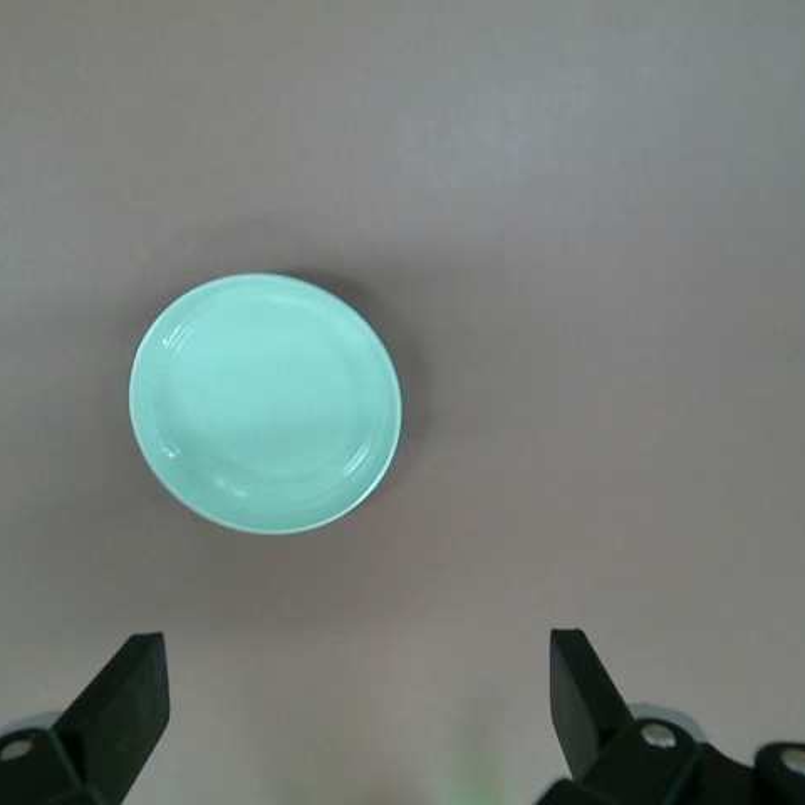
[INFO] fingertip distance (the green plate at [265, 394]): 0.35 metres.
